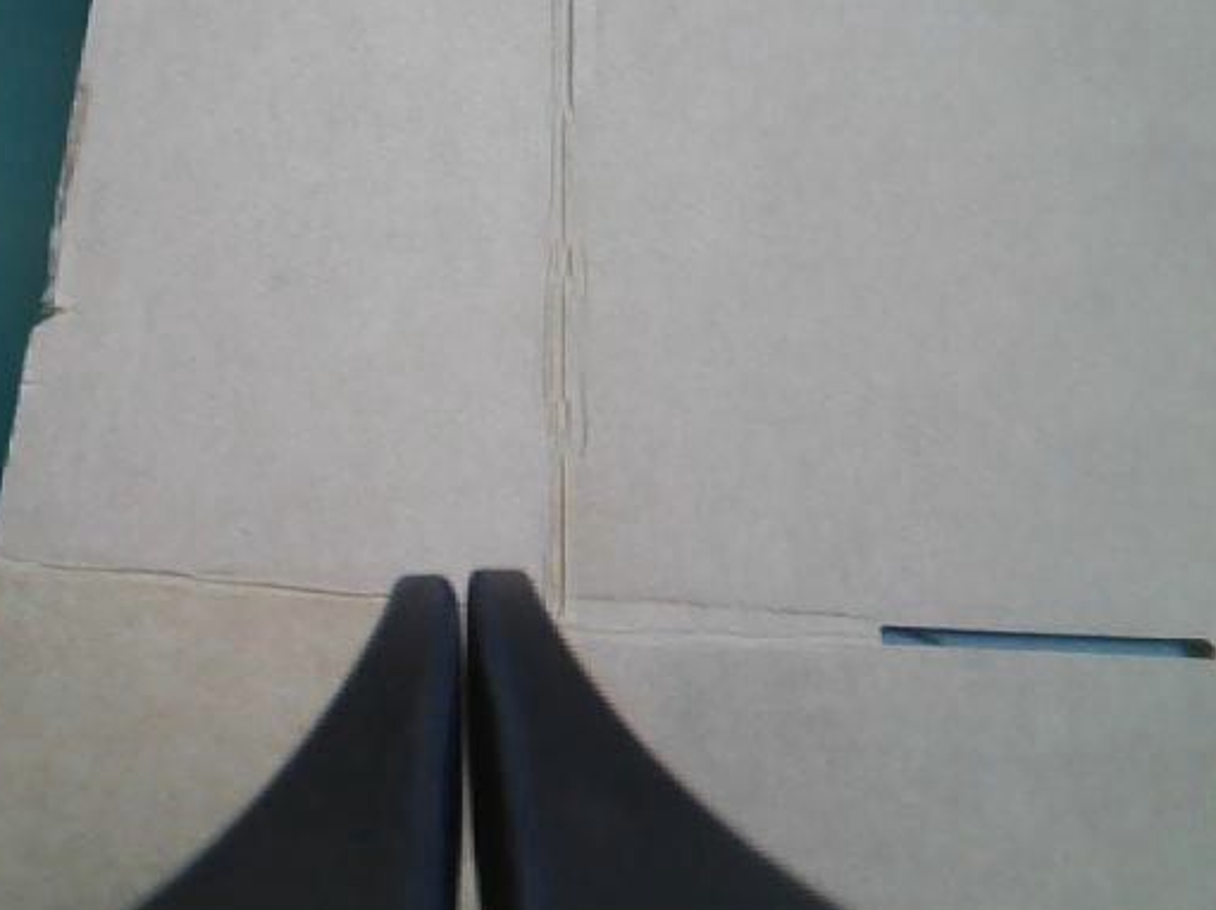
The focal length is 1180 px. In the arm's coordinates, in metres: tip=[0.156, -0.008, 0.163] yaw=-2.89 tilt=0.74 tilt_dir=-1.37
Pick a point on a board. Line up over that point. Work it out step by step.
Board: pixel (773, 267)
Going straight down, the gripper lands at: (442, 730)
Gap right in the picture ≈ 0.070 m
Gap up in the picture ≈ 0.089 m
Picture right, in the arm's axes = (cos(yaw), sin(yaw)) = (cos(-2.89), sin(-2.89)) = (-0.969, -0.249)
Picture up, in the arm's axes = (-sin(yaw), cos(yaw)) = (0.249, -0.969)
Move = gap right · picture right + gap up · picture up = 0.070 · (-0.969, -0.249) + 0.089 · (0.249, -0.969) = (-0.046, -0.104) m
Target = tip + move = (0.156, -0.008) + (-0.046, -0.104) = (0.110, -0.112) m
Distance to move = √((-0.046)² + (-0.104)²) = 0.114 m
Lined up before the move (within 0.02 m)? 0.114 ≥ 0.02, so no
